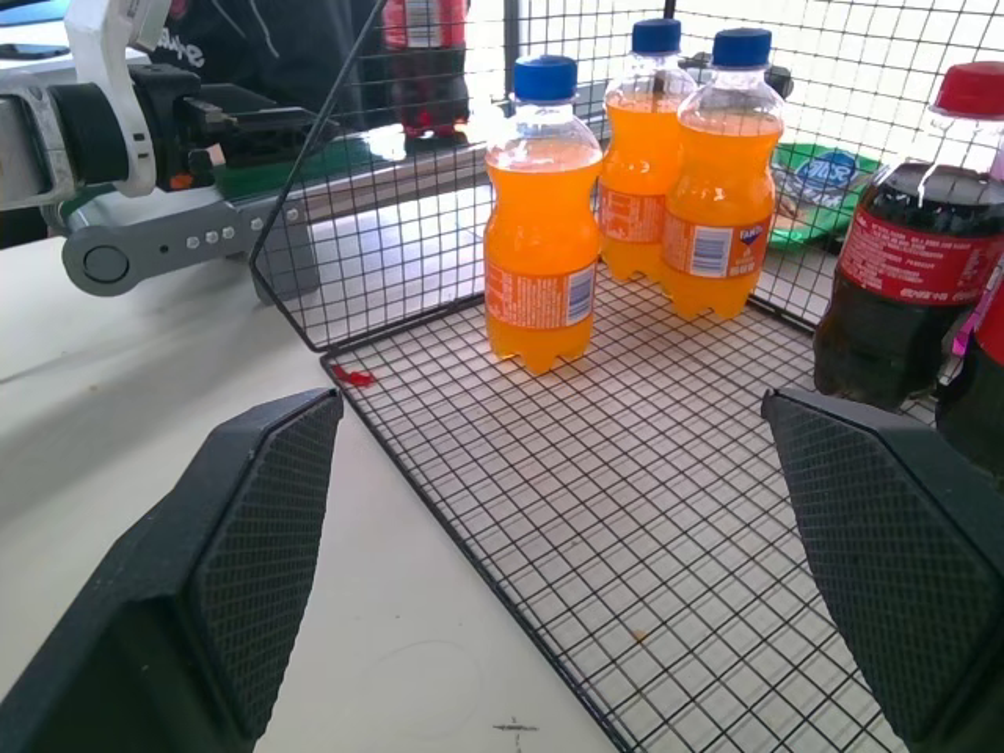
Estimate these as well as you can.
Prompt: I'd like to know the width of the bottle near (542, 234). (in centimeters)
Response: About 5.0 cm.

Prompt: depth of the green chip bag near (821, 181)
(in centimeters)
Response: About 54.2 cm.

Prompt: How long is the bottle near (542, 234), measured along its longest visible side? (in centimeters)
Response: About 16.1 cm.

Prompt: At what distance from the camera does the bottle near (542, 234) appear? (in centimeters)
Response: About 30.5 cm.

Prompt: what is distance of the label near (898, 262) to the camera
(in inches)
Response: About 10.6 in.

